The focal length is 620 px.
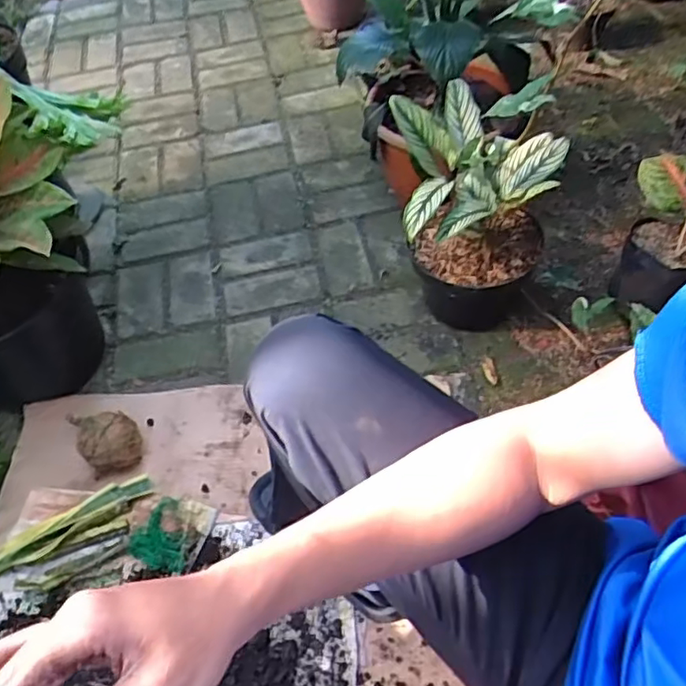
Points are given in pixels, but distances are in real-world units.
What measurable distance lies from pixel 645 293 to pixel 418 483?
2.459 feet

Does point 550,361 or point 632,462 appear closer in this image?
point 632,462

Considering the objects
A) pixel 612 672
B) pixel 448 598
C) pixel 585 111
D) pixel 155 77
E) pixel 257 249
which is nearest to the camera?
pixel 612 672

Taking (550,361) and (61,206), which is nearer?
(61,206)

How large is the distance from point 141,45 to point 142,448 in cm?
138.9

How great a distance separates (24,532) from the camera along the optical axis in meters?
0.896

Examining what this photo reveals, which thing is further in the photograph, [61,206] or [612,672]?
[61,206]

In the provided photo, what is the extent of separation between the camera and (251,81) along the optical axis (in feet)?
5.480

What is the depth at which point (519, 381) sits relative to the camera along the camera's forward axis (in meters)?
1.019

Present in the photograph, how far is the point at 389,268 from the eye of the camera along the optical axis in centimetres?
120.4

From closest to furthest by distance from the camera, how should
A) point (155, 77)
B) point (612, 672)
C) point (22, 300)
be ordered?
point (612, 672)
point (22, 300)
point (155, 77)

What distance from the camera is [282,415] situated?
45.6 cm

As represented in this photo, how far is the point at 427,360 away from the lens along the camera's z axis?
1064 mm

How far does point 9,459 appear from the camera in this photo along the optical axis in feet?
3.304

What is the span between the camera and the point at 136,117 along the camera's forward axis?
5.244 feet

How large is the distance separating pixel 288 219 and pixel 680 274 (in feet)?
2.473

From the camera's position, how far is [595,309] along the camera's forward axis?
3.209 feet

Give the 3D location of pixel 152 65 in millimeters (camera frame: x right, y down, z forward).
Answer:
(-551, -804, 1783)

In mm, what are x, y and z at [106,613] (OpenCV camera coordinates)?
(-109, 126, 286)

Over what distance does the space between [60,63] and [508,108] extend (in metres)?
1.646

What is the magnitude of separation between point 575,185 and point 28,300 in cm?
105.0

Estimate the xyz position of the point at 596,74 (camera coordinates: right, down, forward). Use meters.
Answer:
(0.619, -0.656, 1.505)

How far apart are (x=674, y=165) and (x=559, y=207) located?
1.043 ft
